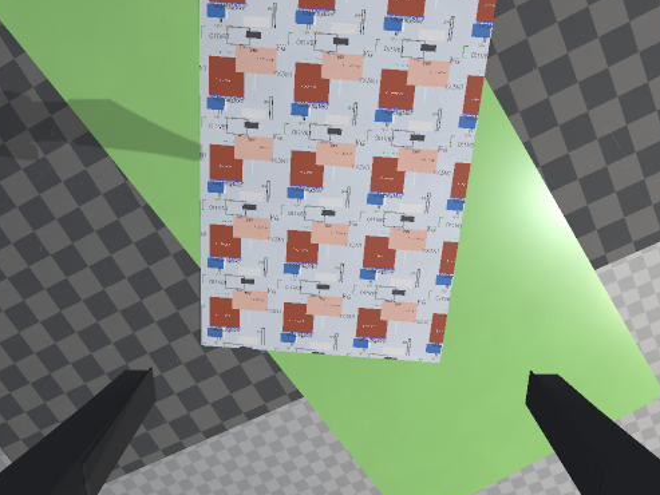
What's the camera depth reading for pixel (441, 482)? Roughly 0.441 meters
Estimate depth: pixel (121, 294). Roughly 0.395 meters
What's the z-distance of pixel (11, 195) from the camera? Roughly 0.373 meters
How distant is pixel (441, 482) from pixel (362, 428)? Roughly 0.097 meters
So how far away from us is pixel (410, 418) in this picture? Roughly 0.422 meters
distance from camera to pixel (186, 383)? Roughly 0.418 meters
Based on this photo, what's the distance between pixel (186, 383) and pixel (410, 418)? Roughly 0.206 meters
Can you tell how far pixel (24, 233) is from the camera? Roughly 0.381 meters
